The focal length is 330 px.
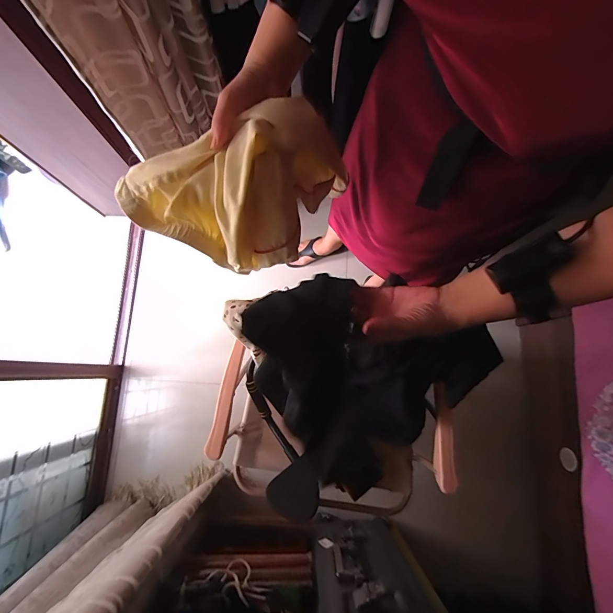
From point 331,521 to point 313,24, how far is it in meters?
1.234

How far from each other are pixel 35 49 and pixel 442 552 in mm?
1711

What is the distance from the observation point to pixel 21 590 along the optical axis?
2.292 ft

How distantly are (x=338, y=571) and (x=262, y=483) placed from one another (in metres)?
0.279

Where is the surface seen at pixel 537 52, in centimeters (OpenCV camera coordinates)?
(14.4, -15.9, 20.9)

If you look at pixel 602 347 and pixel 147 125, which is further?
pixel 602 347

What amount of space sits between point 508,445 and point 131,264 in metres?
1.589

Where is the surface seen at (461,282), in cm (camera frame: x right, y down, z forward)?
(18.3, -2.9, 39.5)

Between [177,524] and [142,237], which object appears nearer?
[177,524]

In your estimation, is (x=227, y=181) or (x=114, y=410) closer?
(x=227, y=181)

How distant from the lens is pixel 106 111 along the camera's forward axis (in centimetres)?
62.2

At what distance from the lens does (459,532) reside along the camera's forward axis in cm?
113.0

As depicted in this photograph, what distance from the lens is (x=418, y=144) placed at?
1.315 feet

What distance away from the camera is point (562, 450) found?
1066mm

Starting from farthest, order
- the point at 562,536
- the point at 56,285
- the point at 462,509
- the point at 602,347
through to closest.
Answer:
1. the point at 56,285
2. the point at 462,509
3. the point at 562,536
4. the point at 602,347

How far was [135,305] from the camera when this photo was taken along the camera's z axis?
52.26 inches

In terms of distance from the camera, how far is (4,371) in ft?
2.568

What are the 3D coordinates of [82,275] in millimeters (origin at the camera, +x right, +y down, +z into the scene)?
(-1186, -165, 1770)

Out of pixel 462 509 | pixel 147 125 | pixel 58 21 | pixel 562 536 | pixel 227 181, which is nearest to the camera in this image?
pixel 227 181

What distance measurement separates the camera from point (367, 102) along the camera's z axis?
0.550m

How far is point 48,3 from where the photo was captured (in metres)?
0.495

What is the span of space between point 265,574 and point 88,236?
1.757 metres

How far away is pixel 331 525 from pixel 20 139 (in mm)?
1520
